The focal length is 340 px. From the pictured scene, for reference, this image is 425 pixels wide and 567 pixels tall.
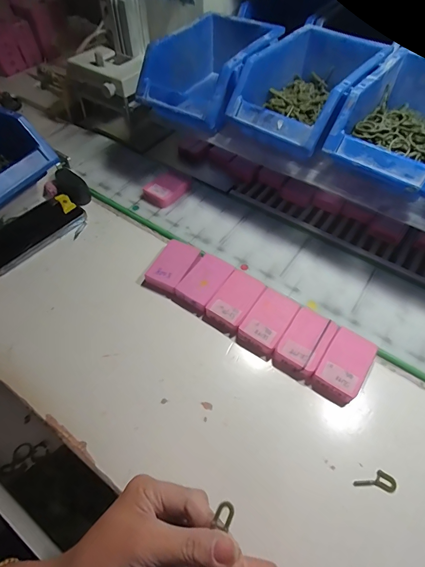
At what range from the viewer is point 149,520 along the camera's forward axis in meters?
0.228

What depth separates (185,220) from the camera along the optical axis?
488 millimetres

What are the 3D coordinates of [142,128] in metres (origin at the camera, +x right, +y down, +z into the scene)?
(-0.136, -0.300, 0.651)

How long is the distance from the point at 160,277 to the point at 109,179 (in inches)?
8.99

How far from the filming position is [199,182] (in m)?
0.549

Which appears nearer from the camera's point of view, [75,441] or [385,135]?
[75,441]

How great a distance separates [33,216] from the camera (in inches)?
19.54

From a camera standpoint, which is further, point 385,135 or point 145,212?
point 145,212

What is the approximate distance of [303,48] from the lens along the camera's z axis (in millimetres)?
455

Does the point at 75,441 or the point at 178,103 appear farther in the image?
the point at 178,103

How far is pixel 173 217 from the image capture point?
19.25 inches

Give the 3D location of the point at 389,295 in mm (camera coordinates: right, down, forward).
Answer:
(219, 15, 415)

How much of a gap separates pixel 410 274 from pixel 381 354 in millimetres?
137

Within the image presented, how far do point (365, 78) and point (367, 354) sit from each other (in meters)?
0.296

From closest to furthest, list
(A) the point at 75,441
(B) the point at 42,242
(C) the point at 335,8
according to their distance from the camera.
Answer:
(A) the point at 75,441 → (B) the point at 42,242 → (C) the point at 335,8

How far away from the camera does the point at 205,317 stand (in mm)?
400

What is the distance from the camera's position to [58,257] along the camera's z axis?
45.6 cm

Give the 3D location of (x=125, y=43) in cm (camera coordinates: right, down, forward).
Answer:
(-14.1, -39.0, 54.4)

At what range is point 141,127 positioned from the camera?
2.154 feet

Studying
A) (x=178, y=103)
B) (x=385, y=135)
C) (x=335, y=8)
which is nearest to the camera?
(x=385, y=135)

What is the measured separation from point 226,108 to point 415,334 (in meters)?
0.346

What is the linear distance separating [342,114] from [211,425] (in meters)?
0.347

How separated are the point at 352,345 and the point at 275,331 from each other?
82 millimetres
